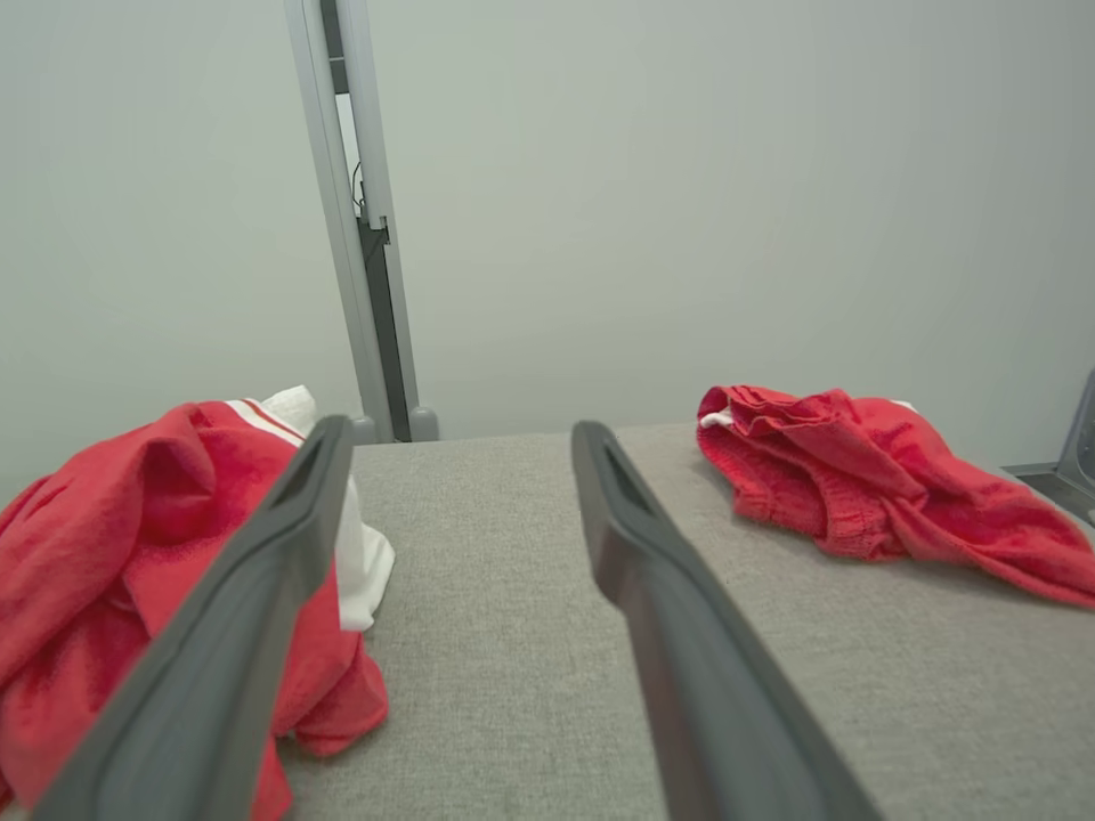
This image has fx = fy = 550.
The span of the red cloth at 838,463 from edge to edge is 6.9cm.
The red cloth at 838,463 sits 25.8cm from the camera.
